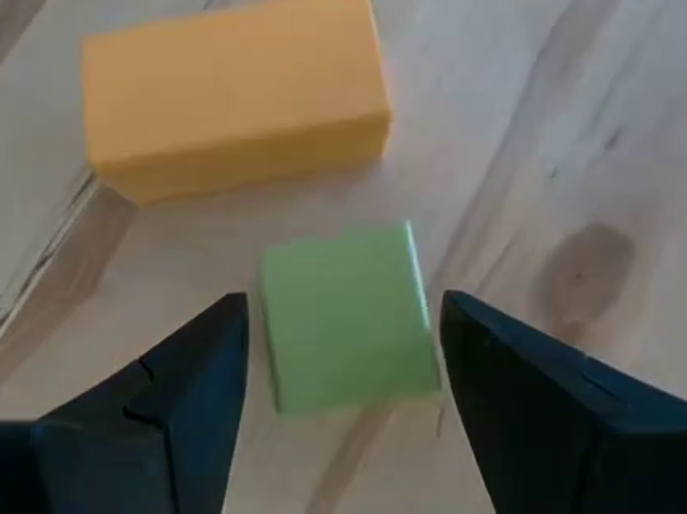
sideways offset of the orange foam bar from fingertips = 23 millimeters to the left
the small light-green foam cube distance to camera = 95 millimeters
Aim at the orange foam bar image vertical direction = Up
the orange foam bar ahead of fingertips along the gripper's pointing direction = 11 millimeters
